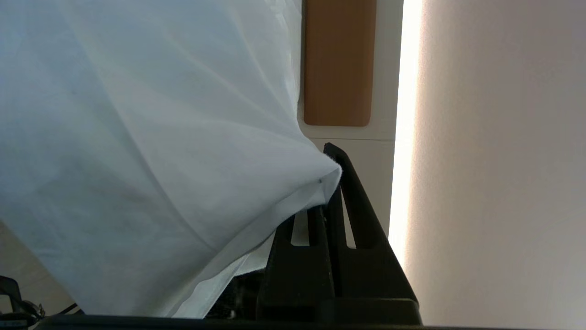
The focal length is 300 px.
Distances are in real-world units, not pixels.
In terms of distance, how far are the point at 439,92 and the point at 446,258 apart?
0.70 metres

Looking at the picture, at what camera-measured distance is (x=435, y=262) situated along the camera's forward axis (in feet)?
4.28

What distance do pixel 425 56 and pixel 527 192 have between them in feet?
2.21

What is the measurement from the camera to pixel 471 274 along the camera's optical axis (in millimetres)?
1270

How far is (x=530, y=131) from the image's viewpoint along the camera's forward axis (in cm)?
114.6

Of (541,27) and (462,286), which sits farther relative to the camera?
(462,286)

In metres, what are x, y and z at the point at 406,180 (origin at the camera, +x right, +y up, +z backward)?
(0.483, -0.049, -1.295)

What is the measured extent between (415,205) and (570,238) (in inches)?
22.50

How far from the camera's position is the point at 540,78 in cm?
111.7

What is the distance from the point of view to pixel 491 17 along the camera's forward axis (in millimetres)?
1140

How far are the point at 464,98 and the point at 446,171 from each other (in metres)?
0.30

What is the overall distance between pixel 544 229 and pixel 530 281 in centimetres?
22.3

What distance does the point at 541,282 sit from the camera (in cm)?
120.1

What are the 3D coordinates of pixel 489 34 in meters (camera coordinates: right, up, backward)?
(0.750, 0.519, -1.147)

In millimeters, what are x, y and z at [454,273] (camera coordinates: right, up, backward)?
(690, -450, -1288)

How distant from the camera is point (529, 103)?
1137mm

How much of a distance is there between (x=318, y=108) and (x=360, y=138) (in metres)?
0.22

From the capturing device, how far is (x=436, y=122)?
1.24 metres

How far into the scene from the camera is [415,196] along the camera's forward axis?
1.29m
